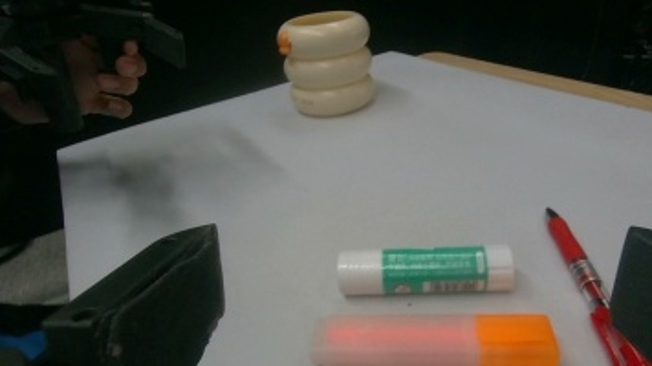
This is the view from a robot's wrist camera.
The highlighter seen at (x=497, y=341) or the green label seen at (x=422, y=269): which one is nearer the camera? The highlighter, by the look of it.
open gripper how much for the green label seen at (x=422, y=269)? Round it. Roughly 2 cm.
Need the green label seen at (x=422, y=269)'s length. Round it. Around 5 cm, longest side.
